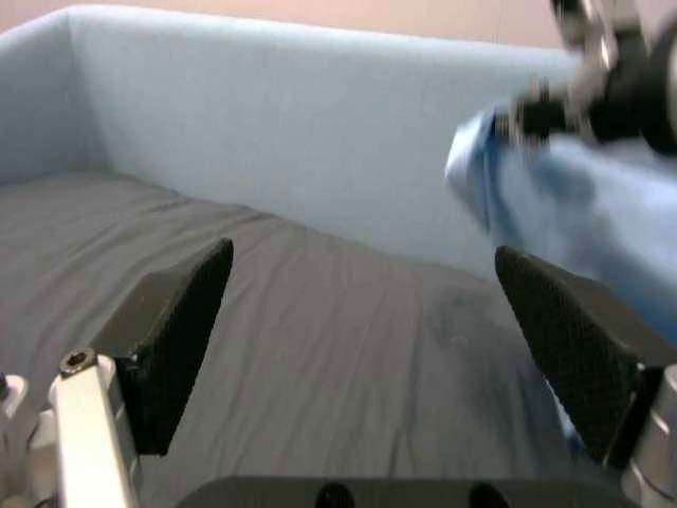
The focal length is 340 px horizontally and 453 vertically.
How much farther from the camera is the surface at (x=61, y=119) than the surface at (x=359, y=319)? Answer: about 38.3 cm
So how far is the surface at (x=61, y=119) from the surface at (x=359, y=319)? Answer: about 91.5 cm
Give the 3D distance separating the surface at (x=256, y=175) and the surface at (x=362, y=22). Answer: about 37.2 cm
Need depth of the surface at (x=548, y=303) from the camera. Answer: about 10.3 cm
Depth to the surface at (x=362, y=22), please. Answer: about 81.6 cm
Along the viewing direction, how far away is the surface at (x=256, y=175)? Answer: about 83.0 cm
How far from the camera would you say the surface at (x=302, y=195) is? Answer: about 80.4 cm
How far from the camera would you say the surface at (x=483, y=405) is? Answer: about 41.4 cm
